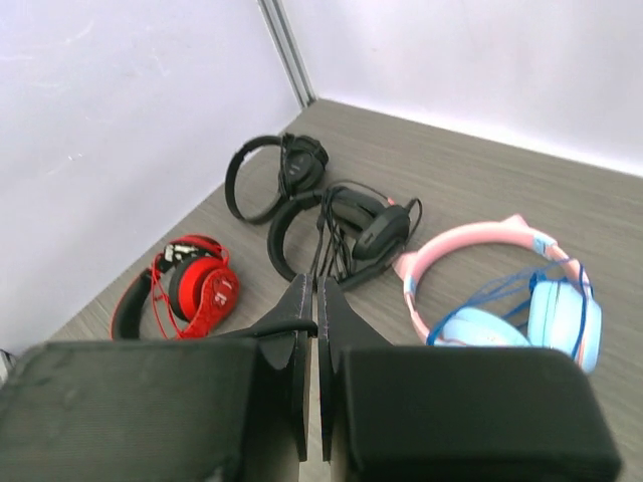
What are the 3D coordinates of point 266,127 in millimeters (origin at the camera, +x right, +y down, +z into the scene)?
(-118, -238, 824)

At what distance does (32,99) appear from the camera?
53.7 centimetres

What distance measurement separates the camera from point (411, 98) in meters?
0.66

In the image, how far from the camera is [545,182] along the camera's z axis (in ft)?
1.69

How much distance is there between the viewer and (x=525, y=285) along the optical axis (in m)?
0.43

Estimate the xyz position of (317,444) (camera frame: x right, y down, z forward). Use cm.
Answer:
(-0.5, 20.7, 39.6)

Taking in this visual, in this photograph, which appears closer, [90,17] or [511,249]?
[511,249]

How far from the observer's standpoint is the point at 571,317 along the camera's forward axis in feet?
1.07

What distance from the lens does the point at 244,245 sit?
0.61m

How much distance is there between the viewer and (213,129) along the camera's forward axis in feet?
2.43

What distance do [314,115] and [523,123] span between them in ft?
1.27

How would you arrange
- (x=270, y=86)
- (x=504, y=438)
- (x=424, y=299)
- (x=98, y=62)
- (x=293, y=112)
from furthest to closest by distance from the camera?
(x=293, y=112) → (x=270, y=86) → (x=98, y=62) → (x=424, y=299) → (x=504, y=438)

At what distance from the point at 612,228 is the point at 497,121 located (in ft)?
0.72

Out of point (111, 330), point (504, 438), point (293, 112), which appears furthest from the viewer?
point (293, 112)

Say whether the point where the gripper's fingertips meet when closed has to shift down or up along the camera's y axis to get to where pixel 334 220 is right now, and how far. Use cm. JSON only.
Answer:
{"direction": "up", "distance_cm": 4.4}

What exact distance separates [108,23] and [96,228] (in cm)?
31.9

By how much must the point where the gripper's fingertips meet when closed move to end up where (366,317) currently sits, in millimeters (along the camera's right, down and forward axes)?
(54, 74, 321)

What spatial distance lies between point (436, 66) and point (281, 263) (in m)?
0.37

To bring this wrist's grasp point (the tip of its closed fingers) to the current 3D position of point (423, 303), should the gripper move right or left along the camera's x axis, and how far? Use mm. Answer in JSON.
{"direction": "right", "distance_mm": 120}

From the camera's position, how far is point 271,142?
66.0 cm

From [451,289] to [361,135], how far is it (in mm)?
350

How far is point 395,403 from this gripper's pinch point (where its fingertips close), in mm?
113

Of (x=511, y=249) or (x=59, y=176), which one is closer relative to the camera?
(x=511, y=249)

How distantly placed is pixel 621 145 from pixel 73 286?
2.773 feet

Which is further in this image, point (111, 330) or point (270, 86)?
point (270, 86)

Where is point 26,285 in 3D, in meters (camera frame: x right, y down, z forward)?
(-0.474, 0.072, 0.622)

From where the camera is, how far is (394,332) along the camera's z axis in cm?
44.8
